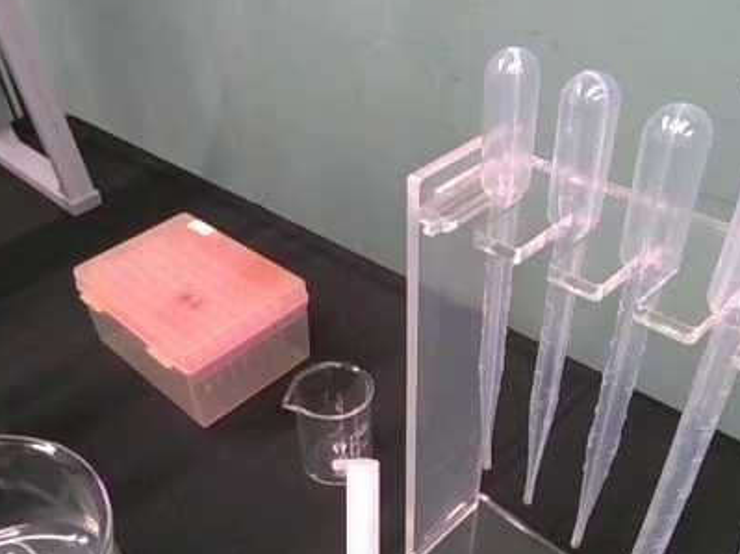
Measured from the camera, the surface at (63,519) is 23.5 cm away.
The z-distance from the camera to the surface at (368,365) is 42.0 cm.
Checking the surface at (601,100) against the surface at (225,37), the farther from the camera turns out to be the surface at (225,37).
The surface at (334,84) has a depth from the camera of 84.7 cm.
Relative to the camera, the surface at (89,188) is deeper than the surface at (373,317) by 12.1 cm.
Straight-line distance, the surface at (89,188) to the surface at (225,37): 44.4 cm.
